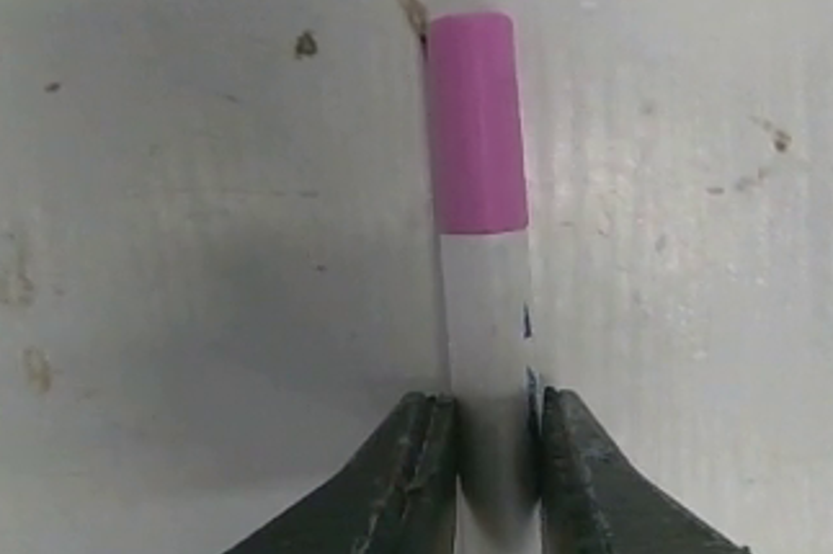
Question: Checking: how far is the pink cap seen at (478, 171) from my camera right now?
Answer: Roughly 14.1 centimeters.

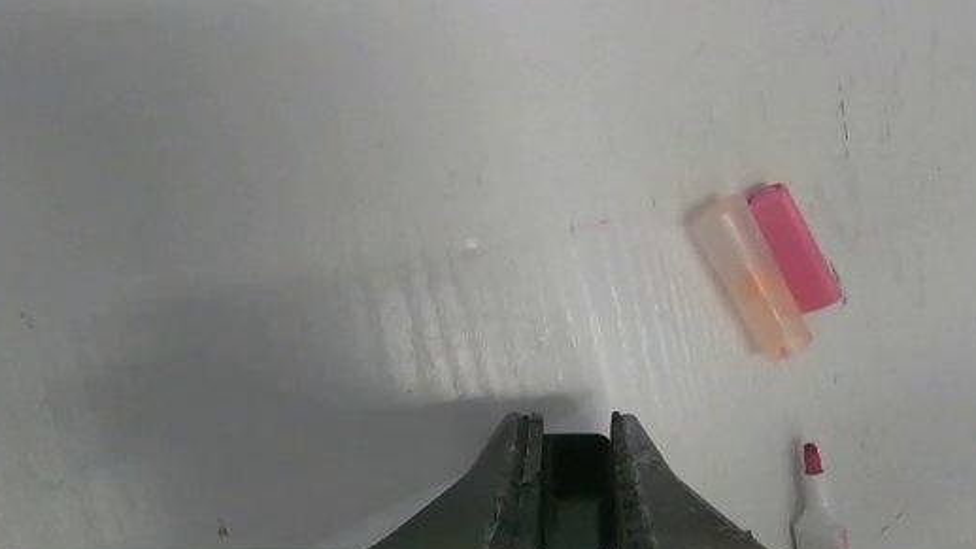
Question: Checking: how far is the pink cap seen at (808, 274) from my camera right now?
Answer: Roughly 16.7 centimeters.

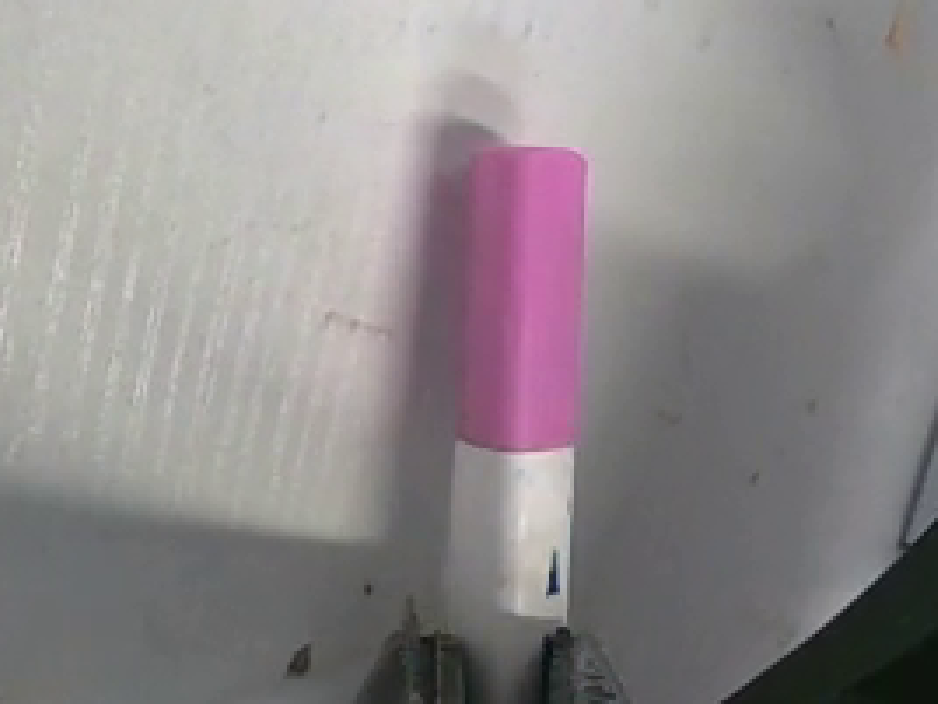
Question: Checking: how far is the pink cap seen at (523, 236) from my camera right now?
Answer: Roughly 13.7 centimeters.

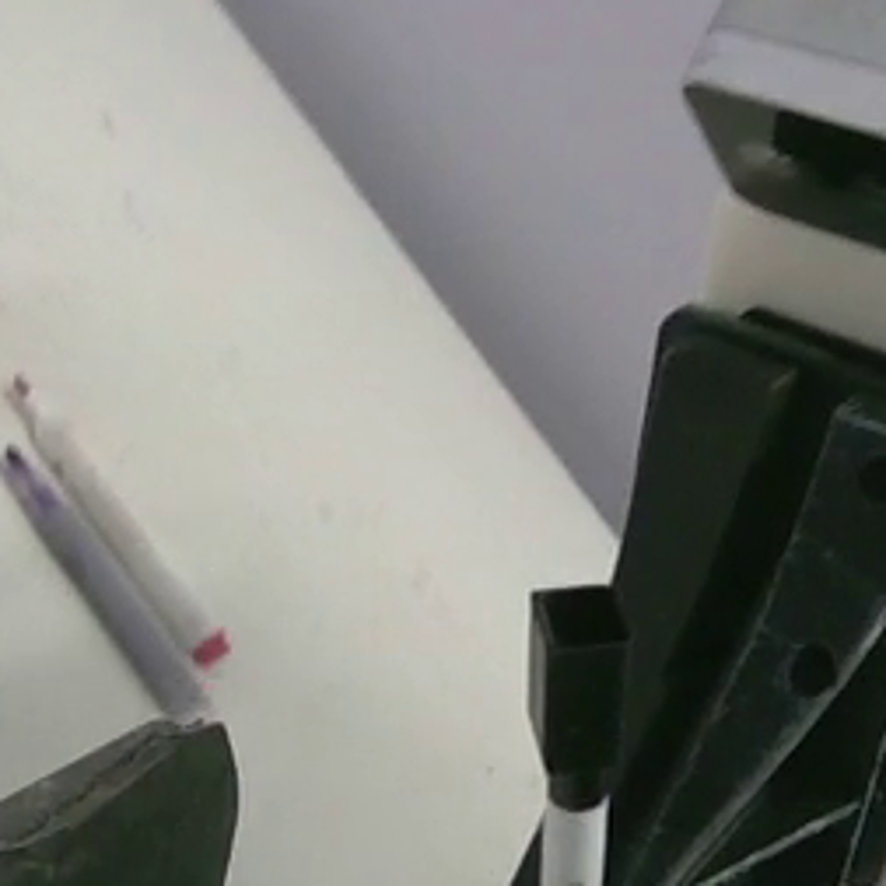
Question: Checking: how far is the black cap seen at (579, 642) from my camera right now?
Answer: Roughly 17.8 centimeters.

